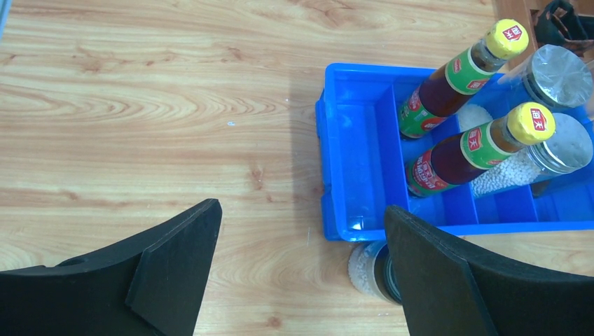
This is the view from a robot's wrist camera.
Relative to the gripper, is the jar at (551,159) on the left?
=> nope
How far ahead of the fingertips, along the gripper's axis, is the sauce bottle at (457,80)? Roughly is fine.
=> roughly 180 mm
If you want to line up with the sauce bottle at (457,80), is it a left or a right move?
=> right
Along the tool's pointing axis, how far past the tip is the jar at (551,159)? Roughly is fine.
=> roughly 107 mm
